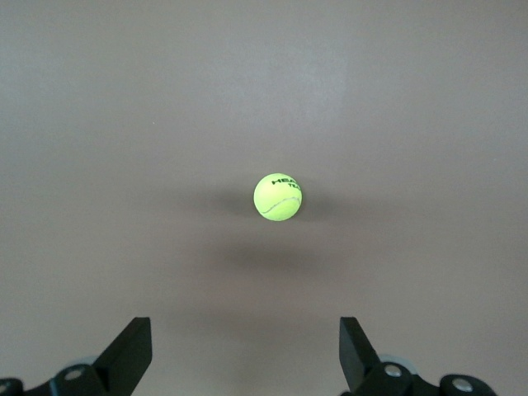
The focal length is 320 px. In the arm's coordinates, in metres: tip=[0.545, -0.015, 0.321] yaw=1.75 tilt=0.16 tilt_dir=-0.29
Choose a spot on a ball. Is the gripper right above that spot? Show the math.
Ball: pixel (278, 196)
Where the gripper would land: (272, 203)
Gap right in the picture ≈ 0.008 m
Gap up in the picture ≈ 0.009 m
Picture right, in the arm's axes = (cos(yaw), sin(yaw)) = (cos(1.75), sin(1.75)) = (-0.178, 0.984)
Picture up, in the arm's axes = (-sin(yaw), cos(yaw)) = (-0.984, -0.178)
Move = gap right × picture right + gap up × picture up = 0.008 × (-0.178, 0.984) + 0.009 × (-0.984, -0.178) = (-0.010, 0.006) m
Goal = tip + move = (0.545, -0.015) + (-0.010, 0.006) = (0.535, -0.009) m
Distance to move = √((-0.010)² + 0.006²) = 0.012 m
Lined up (within 0.02 m)? 0.012 < 0.02, so yes
